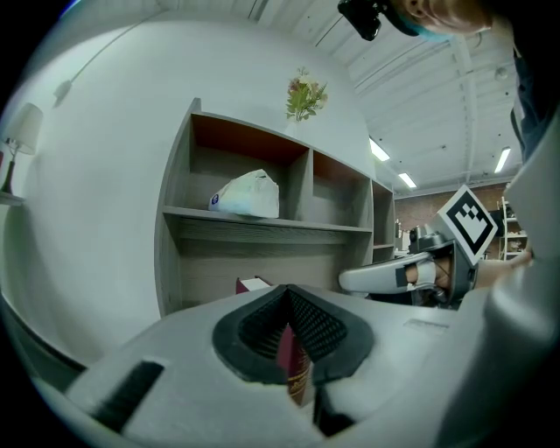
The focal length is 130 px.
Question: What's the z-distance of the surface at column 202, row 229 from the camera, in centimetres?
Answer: 31.4

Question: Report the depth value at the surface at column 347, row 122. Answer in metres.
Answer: 0.661

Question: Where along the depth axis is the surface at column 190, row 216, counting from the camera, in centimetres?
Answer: 22.0

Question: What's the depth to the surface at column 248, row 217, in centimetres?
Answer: 25.0

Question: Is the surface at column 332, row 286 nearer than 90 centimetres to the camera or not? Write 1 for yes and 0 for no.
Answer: 1

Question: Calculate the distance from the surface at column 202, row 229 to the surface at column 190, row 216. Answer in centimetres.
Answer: 10.5

